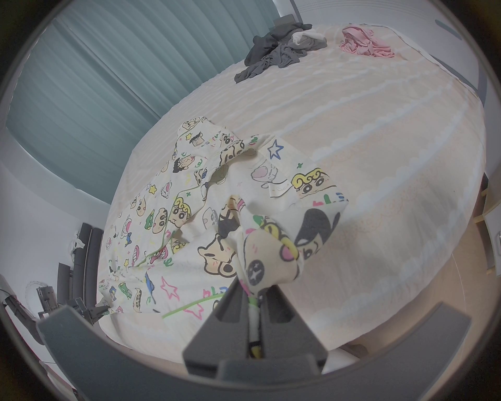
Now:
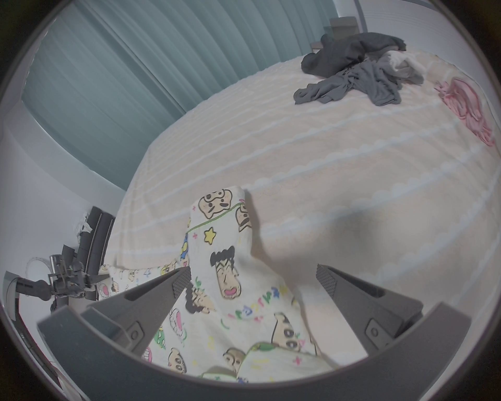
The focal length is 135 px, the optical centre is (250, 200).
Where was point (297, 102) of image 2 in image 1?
[237, 82]
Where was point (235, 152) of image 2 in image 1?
[201, 113]
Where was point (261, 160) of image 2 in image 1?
[215, 109]
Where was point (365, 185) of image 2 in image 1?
[261, 94]
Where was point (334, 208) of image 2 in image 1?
[246, 105]
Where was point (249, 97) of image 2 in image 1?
[209, 89]
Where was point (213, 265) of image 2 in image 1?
[190, 144]
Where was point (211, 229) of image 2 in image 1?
[189, 133]
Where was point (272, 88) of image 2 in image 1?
[224, 81]
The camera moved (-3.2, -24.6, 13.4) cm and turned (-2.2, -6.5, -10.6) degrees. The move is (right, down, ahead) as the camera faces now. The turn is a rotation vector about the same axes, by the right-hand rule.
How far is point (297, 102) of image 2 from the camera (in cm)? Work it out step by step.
Same point in image 1: (237, 82)
Lens distortion: too large to triangulate
Depth ≈ 28.0 cm
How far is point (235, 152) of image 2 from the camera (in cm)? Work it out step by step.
Same point in image 1: (201, 113)
Lens distortion: too large to triangulate
Depth ≈ 28.3 cm
